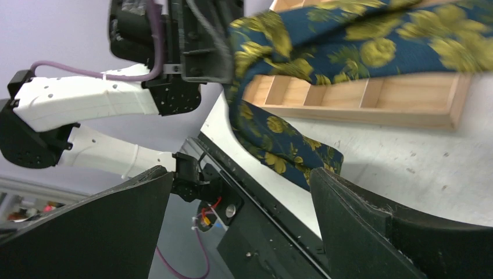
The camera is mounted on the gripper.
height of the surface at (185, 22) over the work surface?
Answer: 32.8 centimeters.
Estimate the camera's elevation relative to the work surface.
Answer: 38.1 centimeters.
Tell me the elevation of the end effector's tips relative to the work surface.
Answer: 28.7 centimeters.
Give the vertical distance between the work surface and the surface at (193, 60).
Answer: 31.0 centimeters.
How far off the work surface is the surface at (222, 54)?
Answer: 31.1 centimeters.
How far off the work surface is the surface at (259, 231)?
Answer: 0.0 centimeters.
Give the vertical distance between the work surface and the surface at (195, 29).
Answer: 31.9 centimeters.
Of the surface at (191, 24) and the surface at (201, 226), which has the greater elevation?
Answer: The surface at (191, 24).
